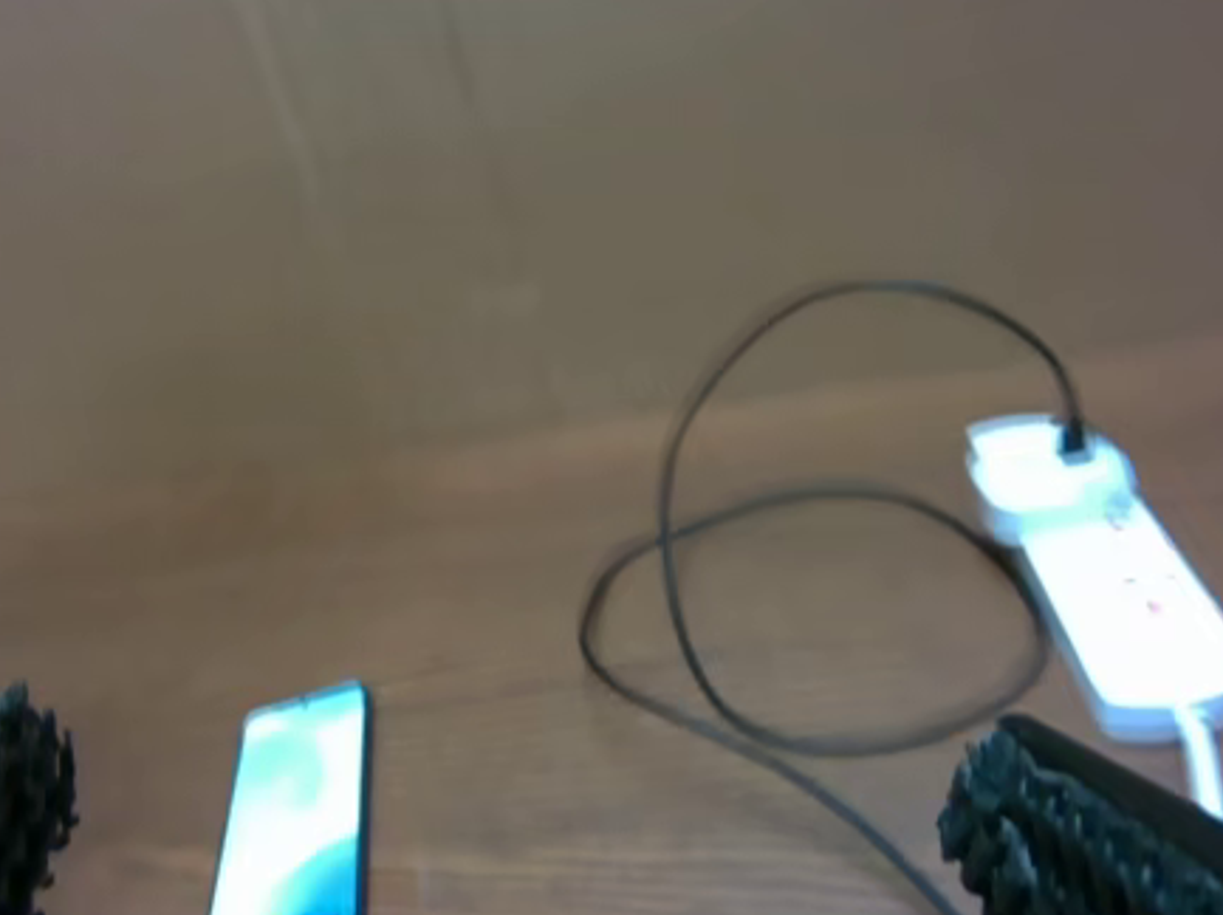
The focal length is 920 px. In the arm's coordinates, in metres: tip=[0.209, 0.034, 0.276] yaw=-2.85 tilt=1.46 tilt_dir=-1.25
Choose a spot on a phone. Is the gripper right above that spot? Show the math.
Phone: pixel (295, 840)
Going straight down, the gripper lands: below the picture
Error right in the picture ≈ -0.195 m
Error up in the picture ≈ 0.212 m
Picture right, in the arm's axes = (cos(yaw), sin(yaw)) = (cos(-2.85), sin(-2.85)) = (-0.958, -0.287)
Picture up, in the arm's axes = (-sin(yaw), cos(yaw)) = (0.287, -0.958)
Move = error right × picture right + error up × picture up = -0.195 × (-0.958, -0.287) + 0.212 × (0.287, -0.958) = (0.248, -0.147) m
Target = tip + move = (0.209, 0.034) + (0.248, -0.147) = (0.457, -0.113) m
Length of the move = √(0.248² + (-0.147)²) = 0.288 m
Lined up (within 0.02 m)? 0.288 ≥ 0.02, so no
